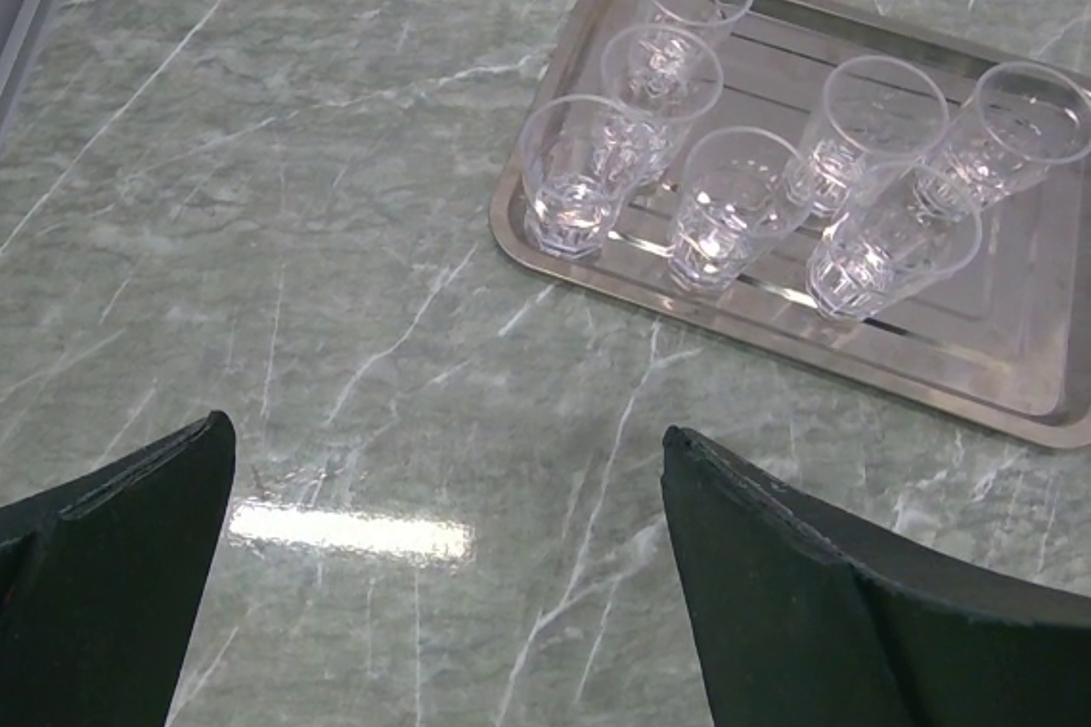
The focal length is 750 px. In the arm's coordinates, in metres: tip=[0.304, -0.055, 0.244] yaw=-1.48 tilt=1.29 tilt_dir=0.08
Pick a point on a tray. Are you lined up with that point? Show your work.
Tray: pixel (1015, 337)
Spot straight below the gripper: (440, 579)
Error right in the picture ≈ 0.315 m
Error up in the picture ≈ 0.133 m
Picture right, in the arm's axes = (cos(yaw), sin(yaw)) = (cos(-1.48), sin(-1.48)) = (0.091, -0.996)
Picture up, in the arm's axes = (-sin(yaw), cos(yaw)) = (0.996, 0.091)
Move = error right × picture right + error up × picture up = 0.315 × (0.091, -0.996) + 0.133 × (0.996, 0.091) = (0.161, -0.302) m
Goal = tip + move = (0.304, -0.055) + (0.161, -0.302) = (0.465, -0.357) m
Length of the move = √(0.161² + (-0.302)²) = 0.342 m
Lined up (within 0.02 m)? 0.342 ≥ 0.02, so no
